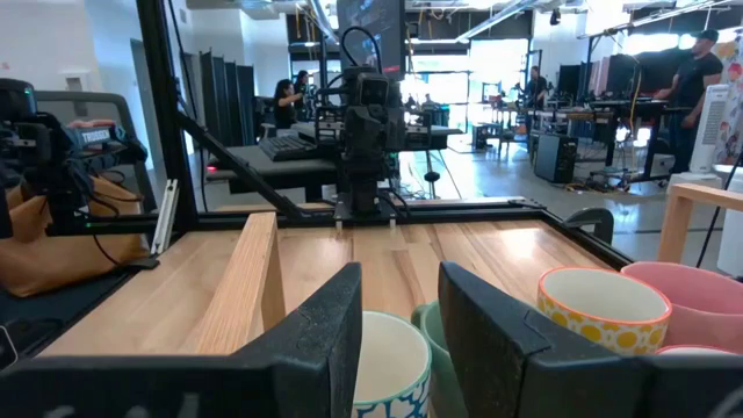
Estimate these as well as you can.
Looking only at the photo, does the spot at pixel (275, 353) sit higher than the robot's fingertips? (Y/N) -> N
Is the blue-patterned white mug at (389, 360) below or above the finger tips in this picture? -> below
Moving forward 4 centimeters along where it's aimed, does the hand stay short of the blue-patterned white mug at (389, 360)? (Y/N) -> Y
